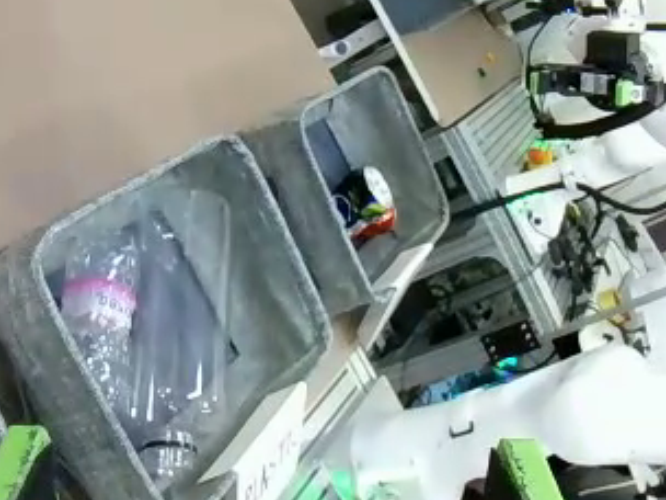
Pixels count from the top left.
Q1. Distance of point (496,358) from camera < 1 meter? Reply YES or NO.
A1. NO.

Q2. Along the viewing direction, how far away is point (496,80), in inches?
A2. 93.0

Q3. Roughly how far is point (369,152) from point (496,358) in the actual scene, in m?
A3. 1.511

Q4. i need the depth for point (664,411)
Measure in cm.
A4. 81.1

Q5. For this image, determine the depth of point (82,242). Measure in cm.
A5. 59.7

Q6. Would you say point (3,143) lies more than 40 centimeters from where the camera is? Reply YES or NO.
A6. YES.

